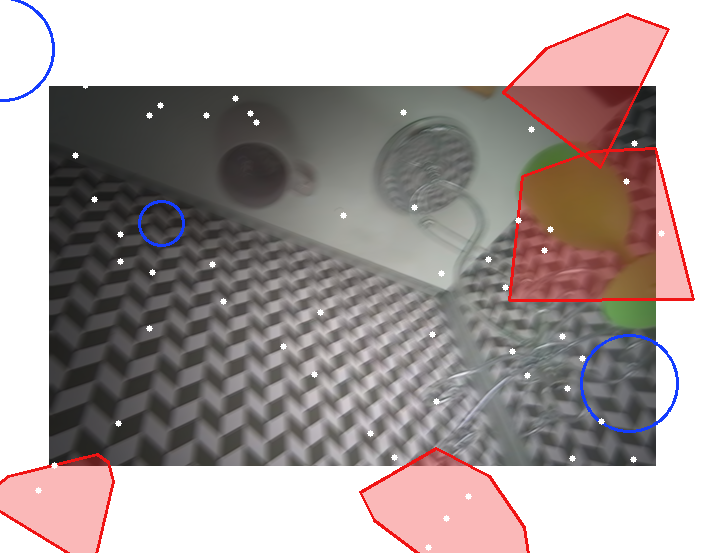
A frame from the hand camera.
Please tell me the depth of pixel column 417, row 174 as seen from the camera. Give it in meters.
0.578
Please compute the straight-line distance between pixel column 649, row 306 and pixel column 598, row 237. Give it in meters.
0.071
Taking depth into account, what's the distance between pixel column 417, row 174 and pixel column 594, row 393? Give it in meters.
0.386
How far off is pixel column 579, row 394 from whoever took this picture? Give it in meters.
0.576
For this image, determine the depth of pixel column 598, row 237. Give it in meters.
0.348
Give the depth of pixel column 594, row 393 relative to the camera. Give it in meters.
0.560
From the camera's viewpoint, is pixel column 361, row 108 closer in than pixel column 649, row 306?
No
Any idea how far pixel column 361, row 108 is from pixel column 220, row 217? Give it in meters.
0.270
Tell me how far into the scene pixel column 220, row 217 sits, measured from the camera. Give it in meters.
0.599
